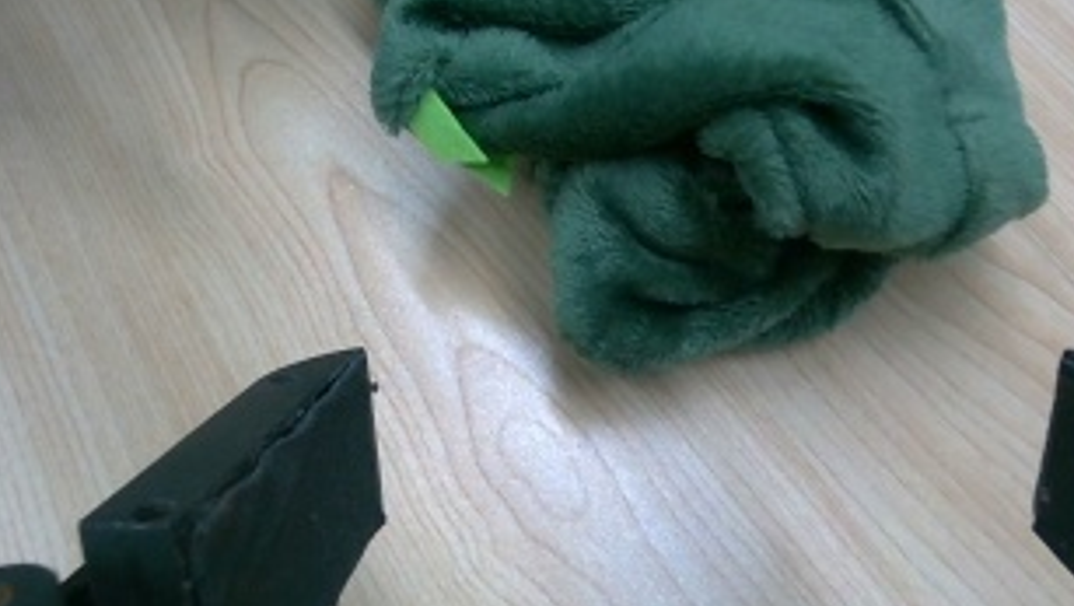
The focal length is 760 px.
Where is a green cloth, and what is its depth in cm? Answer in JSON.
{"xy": [739, 71], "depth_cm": 13.0}
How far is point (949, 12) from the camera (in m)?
0.154
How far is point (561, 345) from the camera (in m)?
0.168
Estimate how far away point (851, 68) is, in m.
0.137
